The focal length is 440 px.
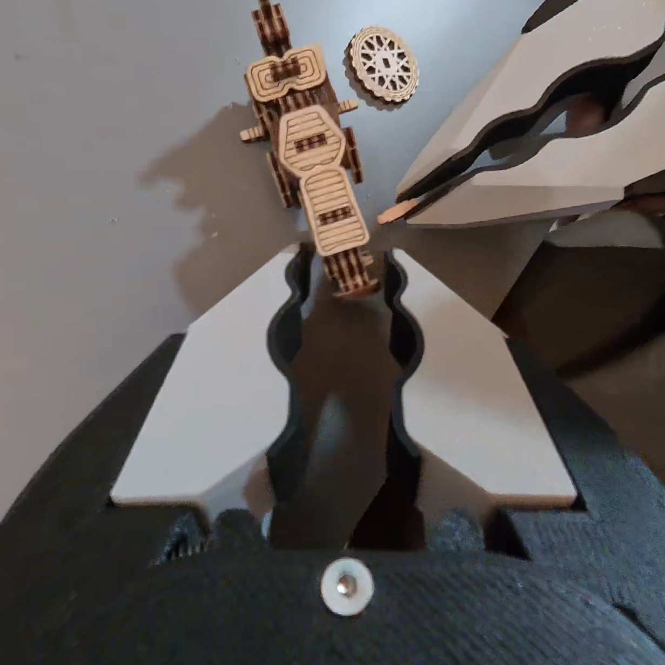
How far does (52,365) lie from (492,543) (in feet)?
0.38

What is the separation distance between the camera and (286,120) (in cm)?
11.8

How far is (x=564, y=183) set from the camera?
122mm

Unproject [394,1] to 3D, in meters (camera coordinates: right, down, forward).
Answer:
(0.027, -0.148, 0.177)

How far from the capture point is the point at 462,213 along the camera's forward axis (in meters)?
0.14

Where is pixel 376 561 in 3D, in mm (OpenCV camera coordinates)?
(5, 27, 55)

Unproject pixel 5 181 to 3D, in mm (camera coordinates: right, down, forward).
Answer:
(-89, -42, 120)

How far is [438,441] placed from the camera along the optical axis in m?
0.07

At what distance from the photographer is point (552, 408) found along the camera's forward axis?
0.254 ft

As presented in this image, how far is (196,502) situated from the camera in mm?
67

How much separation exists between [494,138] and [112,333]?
5.25 inches

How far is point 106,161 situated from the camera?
130 mm

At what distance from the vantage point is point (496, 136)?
135 mm

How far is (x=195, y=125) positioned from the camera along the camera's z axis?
14.1 centimetres
